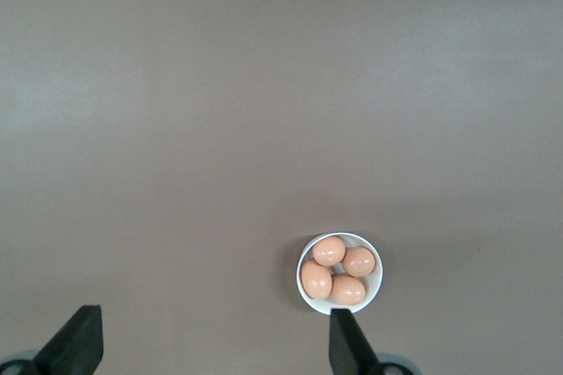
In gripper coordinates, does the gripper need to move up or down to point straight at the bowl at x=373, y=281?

Down.

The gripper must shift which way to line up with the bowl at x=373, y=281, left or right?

Right.

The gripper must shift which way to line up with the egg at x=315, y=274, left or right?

Right.

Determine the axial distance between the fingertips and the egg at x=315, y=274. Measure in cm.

Around 34.9 cm.

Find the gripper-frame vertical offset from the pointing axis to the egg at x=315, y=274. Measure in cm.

11.6 cm down.

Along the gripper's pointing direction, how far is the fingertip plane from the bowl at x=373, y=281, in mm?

Around 353 mm.

